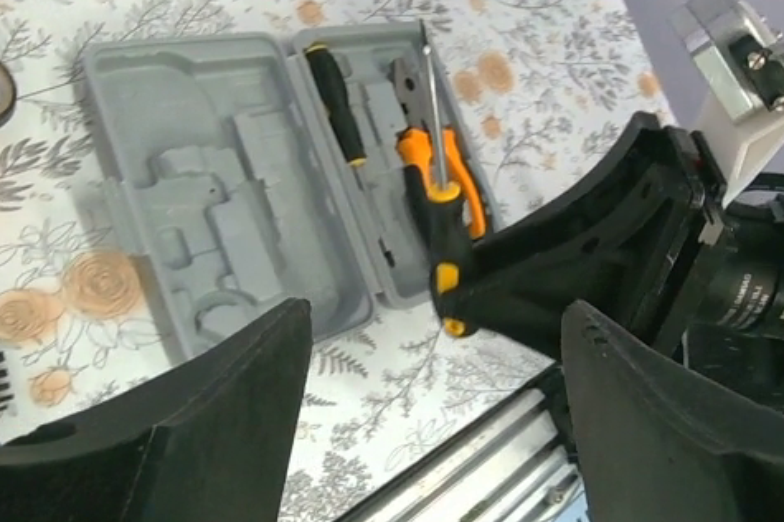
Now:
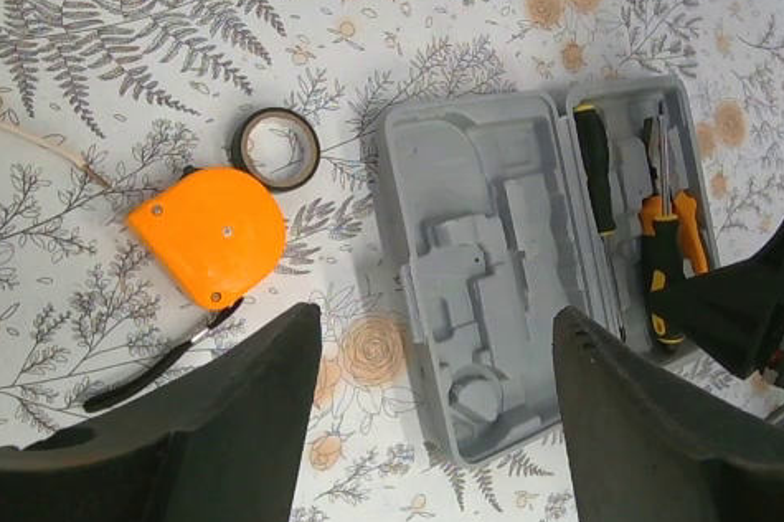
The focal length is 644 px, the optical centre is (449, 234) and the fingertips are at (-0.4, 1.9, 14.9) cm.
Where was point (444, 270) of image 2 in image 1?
[176, 201]
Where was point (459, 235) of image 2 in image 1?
[184, 163]
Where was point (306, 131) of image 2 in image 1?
out of view
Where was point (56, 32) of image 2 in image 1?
out of view
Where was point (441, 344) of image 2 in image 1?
[178, 271]
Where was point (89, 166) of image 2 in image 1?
out of view
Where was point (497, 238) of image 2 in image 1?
[231, 168]
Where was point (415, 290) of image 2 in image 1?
[135, 218]
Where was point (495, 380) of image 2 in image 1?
[246, 304]
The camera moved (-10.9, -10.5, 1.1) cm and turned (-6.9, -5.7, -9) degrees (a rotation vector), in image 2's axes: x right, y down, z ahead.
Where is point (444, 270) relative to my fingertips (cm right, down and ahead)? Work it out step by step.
Match in image 1: (176, 201)
Lens distortion: small
Without the rotation = (176, 201) rotated by (6.9, 5.7, 9) degrees = (259, 88)
Shift in x = 259 - 444 = -185 px
Pixels from centre = 259 - 449 = -190 px
Depth = (focal length * move right - pixels from centre * move ahead) / shift = (644 * (-10.9) - (-190) * 1.1) / (-185) = (-7019.6 - (-209)) / (-185) = -6810.6 / (-185) = 36.8 cm
Right of the camera = (x - centre x) * depth / focal length = (444 - 449) * 36.8 / 644 = -0.3 cm
Down from the camera = (y - centre y) * depth / focal length = (270 - 234) * 36.8 / 644 = 2.1 cm
From the fingertips = (right, down, depth) - fingertips = (-0.3, 2.1, 36.8) - (-0.4, 1.9, 14.9) = (0.1, 0.2, 21.9) cm
Between the fingers? no
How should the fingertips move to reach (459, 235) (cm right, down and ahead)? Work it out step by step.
Match in image 1: (184, 163)
Lens distortion: small
Without the rotation = (184, 163) rotated by (6.9, 5.7, 9) degrees = (271, 52)
Shift in x = 271 - 459 = -188 px
Pixels from centre = 271 - 449 = -178 px
Depth = (focal length * move right - pixels from centre * move ahead) / shift = (644 * (-10.9) - (-178) * 1.1) / (-188) = (-7019.6 - (-195.8)) / (-188) = -6823.8 / (-188) = 36.3 cm
Right of the camera = (x - centre x) * depth / focal length = (459 - 449) * 36.3 / 644 = 0.6 cm
Down from the camera = (y - centre y) * depth / focal length = (235 - 234) * 36.3 / 644 = 0.1 cm
From the fingertips = (right, down, depth) - fingertips = (0.6, 0.1, 36.3) - (-0.4, 1.9, 14.9) = (1.0, -1.8, 21.4) cm
Between the fingers? no
